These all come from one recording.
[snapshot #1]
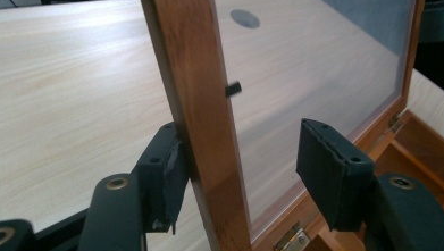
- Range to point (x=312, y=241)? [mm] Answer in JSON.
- {"result_mm": 148}
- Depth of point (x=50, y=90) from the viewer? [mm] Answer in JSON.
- {"result_mm": 211}
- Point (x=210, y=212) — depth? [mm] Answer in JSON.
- {"result_mm": 89}
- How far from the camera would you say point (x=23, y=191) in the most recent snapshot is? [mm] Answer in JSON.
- {"result_mm": 162}
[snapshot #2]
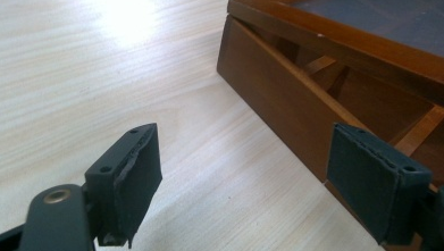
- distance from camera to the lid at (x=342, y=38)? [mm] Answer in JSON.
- {"result_mm": 137}
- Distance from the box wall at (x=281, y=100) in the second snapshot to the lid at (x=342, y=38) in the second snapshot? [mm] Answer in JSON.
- {"result_mm": 50}
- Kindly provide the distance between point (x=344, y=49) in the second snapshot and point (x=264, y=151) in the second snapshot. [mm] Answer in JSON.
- {"result_mm": 80}
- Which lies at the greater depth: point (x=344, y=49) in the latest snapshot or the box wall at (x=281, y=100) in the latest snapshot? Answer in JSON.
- {"result": "box wall at (x=281, y=100) in the latest snapshot"}
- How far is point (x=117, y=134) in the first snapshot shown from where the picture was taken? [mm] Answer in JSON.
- {"result_mm": 205}
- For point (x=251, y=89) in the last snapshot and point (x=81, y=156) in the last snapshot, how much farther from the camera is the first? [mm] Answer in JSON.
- {"result_mm": 33}
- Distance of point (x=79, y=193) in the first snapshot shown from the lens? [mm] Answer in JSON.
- {"result_mm": 171}
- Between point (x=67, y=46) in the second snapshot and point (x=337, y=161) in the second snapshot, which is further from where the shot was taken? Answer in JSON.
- {"result": "point (x=67, y=46) in the second snapshot"}
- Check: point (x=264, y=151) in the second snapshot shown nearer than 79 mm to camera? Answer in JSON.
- {"result": false}
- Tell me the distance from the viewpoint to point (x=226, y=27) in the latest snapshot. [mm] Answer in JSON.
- {"result_mm": 175}
